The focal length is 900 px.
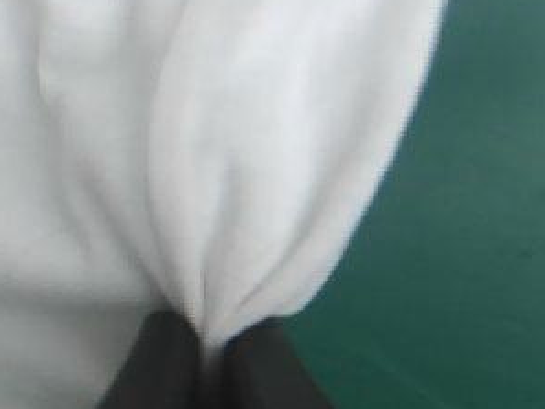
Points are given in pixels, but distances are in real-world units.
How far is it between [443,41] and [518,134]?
0.069 feet

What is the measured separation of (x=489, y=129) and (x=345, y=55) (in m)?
0.03

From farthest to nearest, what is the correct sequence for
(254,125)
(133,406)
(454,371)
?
(454,371) > (254,125) > (133,406)

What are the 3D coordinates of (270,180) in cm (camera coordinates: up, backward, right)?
(0.4, -13.9, 0.0)

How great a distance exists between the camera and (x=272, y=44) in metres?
0.13

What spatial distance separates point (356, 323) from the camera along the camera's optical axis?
6.65 inches

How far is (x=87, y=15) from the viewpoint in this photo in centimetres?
13.5

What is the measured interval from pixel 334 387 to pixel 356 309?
0.02 metres

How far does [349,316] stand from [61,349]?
2.05 inches

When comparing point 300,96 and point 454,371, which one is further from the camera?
point 454,371

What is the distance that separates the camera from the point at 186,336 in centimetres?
11.0

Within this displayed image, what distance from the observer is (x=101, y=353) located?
0.16 metres

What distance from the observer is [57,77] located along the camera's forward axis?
139 millimetres

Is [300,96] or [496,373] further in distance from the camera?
[496,373]

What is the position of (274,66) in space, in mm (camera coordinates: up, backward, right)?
(21, -135, 0)

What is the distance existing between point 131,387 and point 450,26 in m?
0.08

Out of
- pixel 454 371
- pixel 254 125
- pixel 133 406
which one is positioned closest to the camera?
pixel 133 406

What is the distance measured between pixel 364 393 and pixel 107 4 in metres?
0.09

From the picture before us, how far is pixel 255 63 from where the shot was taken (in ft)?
0.44

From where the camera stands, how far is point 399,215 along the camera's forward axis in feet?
0.52

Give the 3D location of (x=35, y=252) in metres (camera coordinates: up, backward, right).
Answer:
(-0.008, -0.152, -0.040)

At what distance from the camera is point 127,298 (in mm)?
154

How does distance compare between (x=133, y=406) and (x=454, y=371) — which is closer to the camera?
(x=133, y=406)
